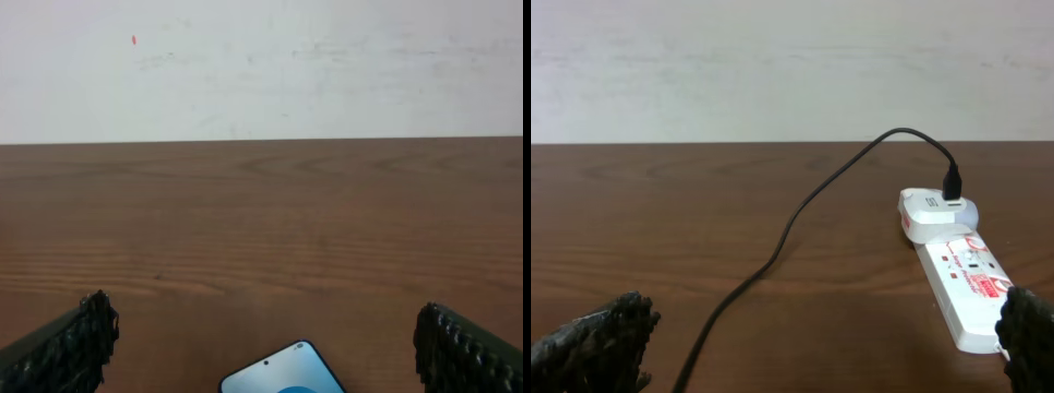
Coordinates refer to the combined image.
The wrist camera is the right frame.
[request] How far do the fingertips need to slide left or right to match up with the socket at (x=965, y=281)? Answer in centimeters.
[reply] right: 12.4
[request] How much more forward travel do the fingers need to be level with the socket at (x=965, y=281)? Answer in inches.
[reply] 6.7
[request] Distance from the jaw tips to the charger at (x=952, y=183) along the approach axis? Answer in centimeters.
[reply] 24.6
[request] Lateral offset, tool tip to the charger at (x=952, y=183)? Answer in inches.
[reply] right: 5.1
